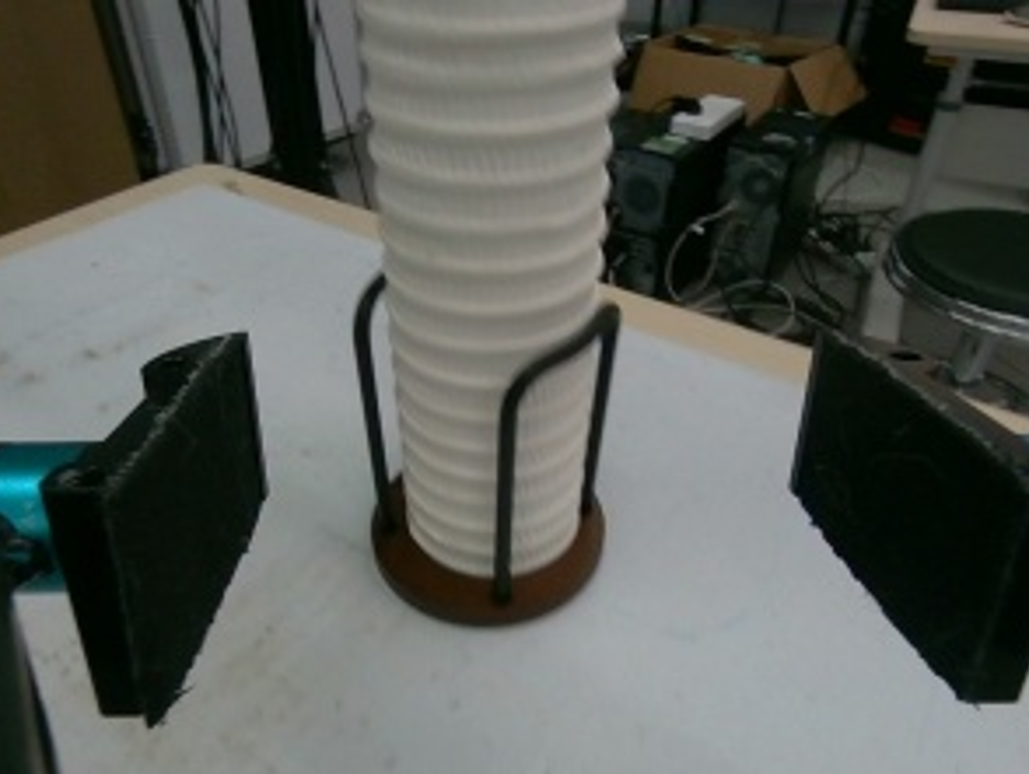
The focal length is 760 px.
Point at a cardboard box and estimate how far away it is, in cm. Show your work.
Location: (775, 71)
Edges: (642, 64), (862, 87)
Span in pixels = √((862 - 642)² + (87 - 64)²) = 221 px
Actual span ≈ 69.7 cm
Distance from the camera = focal length × actual span / span in pixels = 760 × 69.7 / 221 = 239.7 cm
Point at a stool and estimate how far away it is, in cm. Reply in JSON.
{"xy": [1027, 278], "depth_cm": 96.3}
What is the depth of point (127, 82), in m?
1.921
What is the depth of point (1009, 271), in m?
0.981
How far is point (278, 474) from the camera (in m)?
0.393
